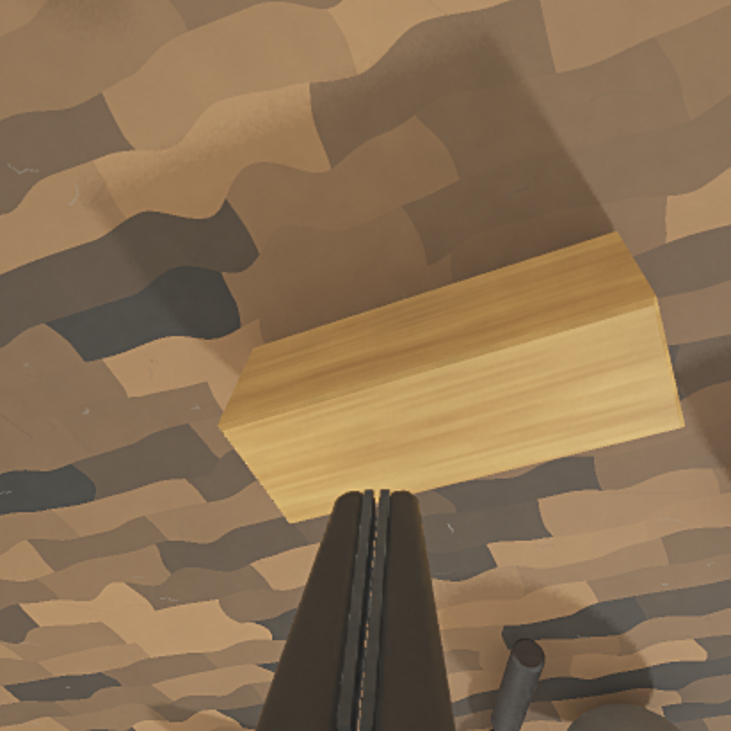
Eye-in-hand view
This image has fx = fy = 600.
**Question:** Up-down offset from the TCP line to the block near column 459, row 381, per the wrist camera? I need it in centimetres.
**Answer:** 0.9 cm up

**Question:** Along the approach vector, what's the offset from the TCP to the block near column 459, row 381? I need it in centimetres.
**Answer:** 2.2 cm

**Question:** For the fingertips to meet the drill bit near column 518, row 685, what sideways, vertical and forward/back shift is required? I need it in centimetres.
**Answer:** 4.0 cm right, then 13.4 cm down, then 4.4 cm forward

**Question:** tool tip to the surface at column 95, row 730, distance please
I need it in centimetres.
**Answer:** 24.9 cm

